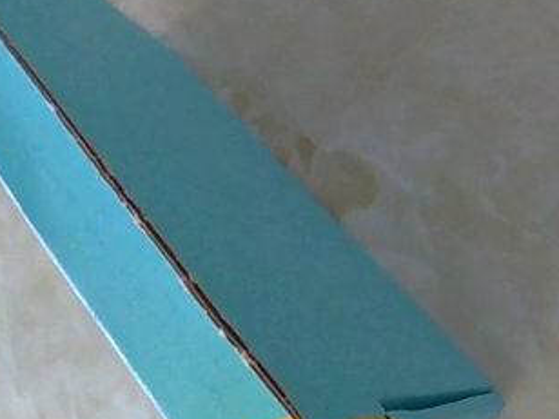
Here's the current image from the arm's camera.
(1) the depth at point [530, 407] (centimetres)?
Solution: Relative to the camera, point [530, 407] sits at a depth of 21.4 centimetres.
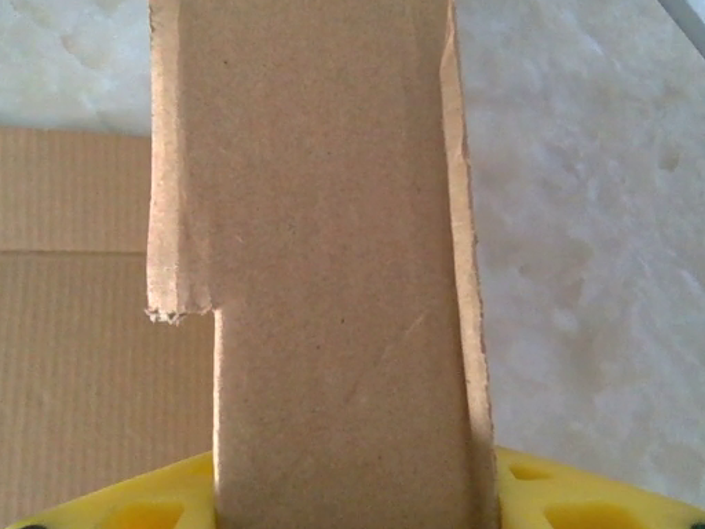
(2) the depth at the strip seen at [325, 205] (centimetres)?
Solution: Relative to the camera, the strip seen at [325, 205] sits at a depth of 7.6 centimetres.
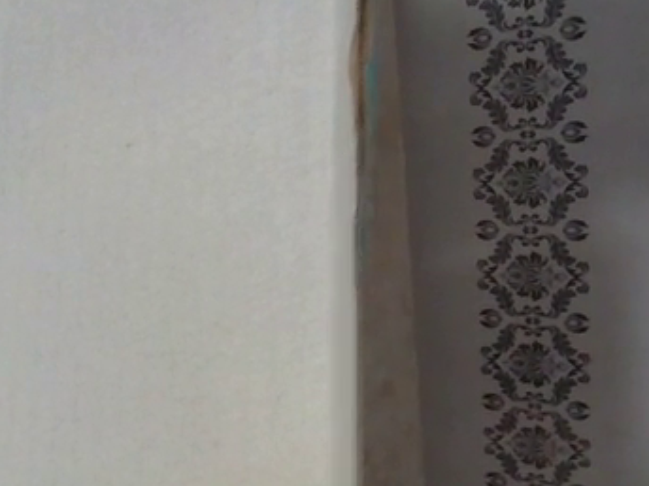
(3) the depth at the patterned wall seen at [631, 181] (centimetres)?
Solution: Relative to the camera, the patterned wall seen at [631, 181] sits at a depth of 43.5 centimetres.
